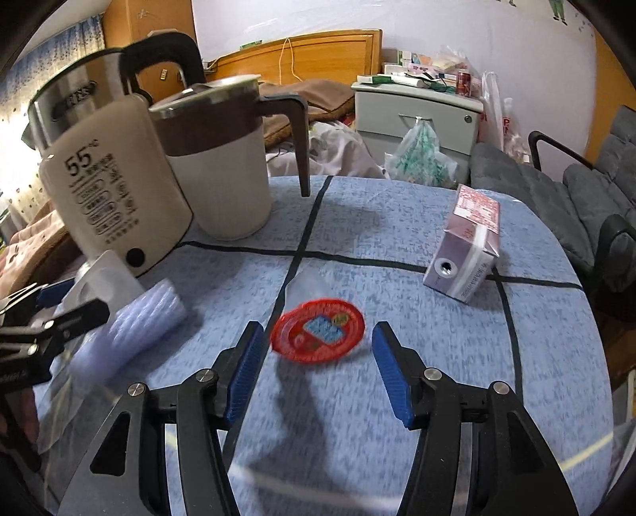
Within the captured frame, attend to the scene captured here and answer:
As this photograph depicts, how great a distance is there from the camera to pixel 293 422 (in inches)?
4.22

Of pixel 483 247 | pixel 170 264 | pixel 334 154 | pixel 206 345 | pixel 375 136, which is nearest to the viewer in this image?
pixel 483 247

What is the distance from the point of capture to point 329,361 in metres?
0.130

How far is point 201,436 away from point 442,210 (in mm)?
248

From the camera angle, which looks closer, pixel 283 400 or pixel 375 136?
pixel 283 400

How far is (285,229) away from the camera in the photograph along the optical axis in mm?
213

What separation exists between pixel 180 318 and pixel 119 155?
14.2 cm

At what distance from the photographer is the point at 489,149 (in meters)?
0.485

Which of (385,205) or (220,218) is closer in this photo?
(220,218)

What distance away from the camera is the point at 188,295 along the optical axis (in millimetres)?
170

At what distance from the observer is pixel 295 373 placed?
0.127 metres

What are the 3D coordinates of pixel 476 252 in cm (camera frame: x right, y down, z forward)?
(9.0, -0.8, 11.7)

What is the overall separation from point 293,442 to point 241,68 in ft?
5.506

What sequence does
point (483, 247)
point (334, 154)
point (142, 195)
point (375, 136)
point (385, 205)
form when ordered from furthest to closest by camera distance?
point (375, 136), point (334, 154), point (385, 205), point (142, 195), point (483, 247)

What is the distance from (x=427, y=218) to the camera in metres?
0.207

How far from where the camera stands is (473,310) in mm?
140

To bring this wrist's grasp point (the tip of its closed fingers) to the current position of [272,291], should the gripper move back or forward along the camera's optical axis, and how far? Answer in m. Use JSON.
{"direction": "forward", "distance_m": 0.037}

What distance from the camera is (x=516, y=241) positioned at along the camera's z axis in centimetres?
18.2

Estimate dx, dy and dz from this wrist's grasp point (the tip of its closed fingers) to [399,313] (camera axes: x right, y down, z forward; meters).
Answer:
(0.051, -0.007, 0.018)

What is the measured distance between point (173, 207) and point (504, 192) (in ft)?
1.712

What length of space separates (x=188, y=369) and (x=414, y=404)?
130 mm

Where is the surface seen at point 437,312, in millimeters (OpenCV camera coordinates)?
(79, 29, 143)

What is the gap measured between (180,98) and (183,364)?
19.1cm

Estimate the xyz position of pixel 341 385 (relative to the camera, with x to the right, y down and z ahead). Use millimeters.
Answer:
(13, 63, 120)

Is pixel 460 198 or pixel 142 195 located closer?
pixel 460 198

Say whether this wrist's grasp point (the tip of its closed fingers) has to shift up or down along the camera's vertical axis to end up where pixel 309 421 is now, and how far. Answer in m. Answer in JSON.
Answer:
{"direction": "down", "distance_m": 0.043}

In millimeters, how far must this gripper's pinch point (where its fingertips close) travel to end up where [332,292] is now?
40
